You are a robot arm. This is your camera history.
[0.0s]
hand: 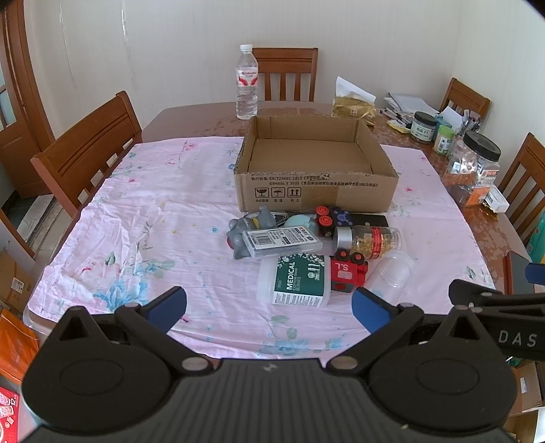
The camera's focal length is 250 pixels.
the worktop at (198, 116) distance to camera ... 71.5 centimetres.
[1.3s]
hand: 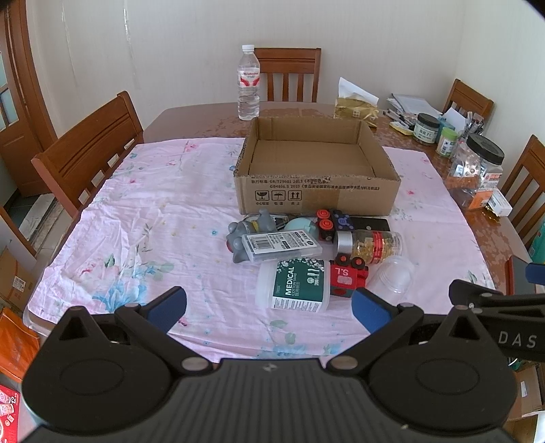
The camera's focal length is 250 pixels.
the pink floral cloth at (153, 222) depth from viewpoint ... 39.5 centimetres.
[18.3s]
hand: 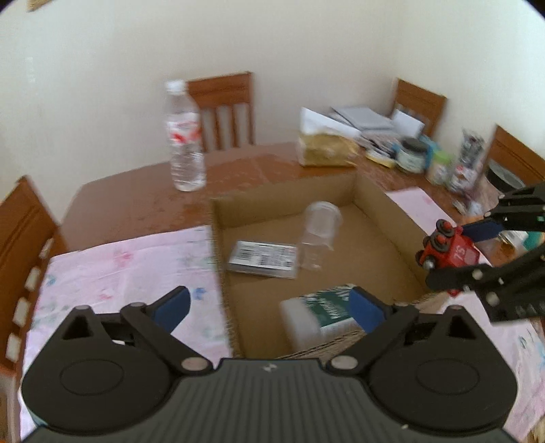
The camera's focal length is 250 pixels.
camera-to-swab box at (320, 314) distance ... 22.7 centimetres.
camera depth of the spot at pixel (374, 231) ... 37.3 centimetres.
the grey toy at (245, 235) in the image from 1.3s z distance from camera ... 32.0 centimetres.
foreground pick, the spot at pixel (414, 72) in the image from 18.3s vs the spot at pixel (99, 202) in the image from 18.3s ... The spot at pixel (99, 202) in the image from 18.3s.
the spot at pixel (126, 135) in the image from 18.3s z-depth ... 104.9 centimetres.
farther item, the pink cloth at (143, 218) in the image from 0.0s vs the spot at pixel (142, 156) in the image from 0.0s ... The spot at pixel (142, 156) in the image from 0.0s.
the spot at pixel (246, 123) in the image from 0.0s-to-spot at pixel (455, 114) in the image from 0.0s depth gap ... 41.1 centimetres.
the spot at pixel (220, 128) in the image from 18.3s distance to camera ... 115.6 centimetres.
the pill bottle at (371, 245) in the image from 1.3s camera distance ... 31.0 centimetres.
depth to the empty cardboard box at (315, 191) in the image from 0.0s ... 37.2 centimetres.
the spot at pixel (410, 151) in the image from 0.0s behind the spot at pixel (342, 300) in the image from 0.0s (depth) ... 26.3 centimetres.
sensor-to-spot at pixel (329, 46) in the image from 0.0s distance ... 111.6 centimetres.
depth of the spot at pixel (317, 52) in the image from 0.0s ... 115.0 centimetres.
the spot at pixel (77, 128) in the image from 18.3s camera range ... 91.4 centimetres.
